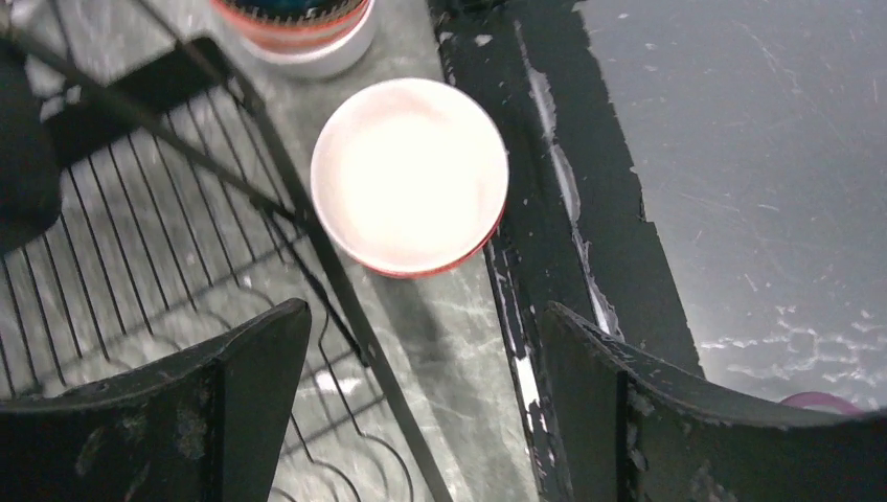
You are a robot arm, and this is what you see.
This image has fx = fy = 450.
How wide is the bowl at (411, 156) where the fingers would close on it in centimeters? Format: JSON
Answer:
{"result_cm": 11.5}
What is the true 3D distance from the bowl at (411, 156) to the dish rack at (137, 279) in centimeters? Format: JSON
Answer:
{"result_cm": 24.2}
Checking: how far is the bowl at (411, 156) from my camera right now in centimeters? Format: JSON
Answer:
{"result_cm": 29.2}
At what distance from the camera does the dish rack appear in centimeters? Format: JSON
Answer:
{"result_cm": 35.1}
